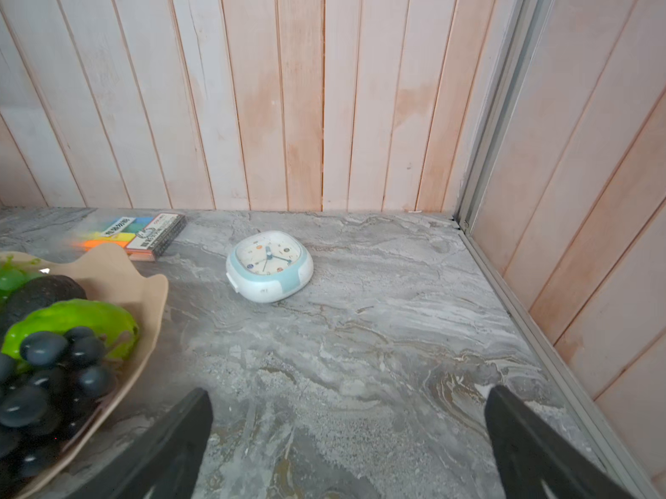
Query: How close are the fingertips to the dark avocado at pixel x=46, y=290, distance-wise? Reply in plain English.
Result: From the end effector fingertips to the dark avocado at pixel x=46, y=290 it is 307 millimeters.
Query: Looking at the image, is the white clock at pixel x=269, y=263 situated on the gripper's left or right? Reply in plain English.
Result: The lateral correction needed for the white clock at pixel x=269, y=263 is to the left.
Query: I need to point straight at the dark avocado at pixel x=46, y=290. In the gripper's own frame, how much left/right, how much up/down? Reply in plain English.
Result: To center the dark avocado at pixel x=46, y=290 on the tool axis, the gripper moves 262 millimeters to the left and 63 millimeters down.
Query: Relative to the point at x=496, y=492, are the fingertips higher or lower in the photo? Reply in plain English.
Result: The fingertips are higher in the photo.
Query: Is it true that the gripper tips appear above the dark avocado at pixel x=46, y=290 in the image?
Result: No.
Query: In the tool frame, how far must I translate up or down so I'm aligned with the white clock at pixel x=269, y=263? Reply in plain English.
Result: In gripper coordinates, the vertical correction needed to align with the white clock at pixel x=269, y=263 is 94 millimeters down.
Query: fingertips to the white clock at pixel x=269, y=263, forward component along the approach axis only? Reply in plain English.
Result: Along the gripper's pointing direction, the white clock at pixel x=269, y=263 lies ahead of the fingertips by 238 millimeters.
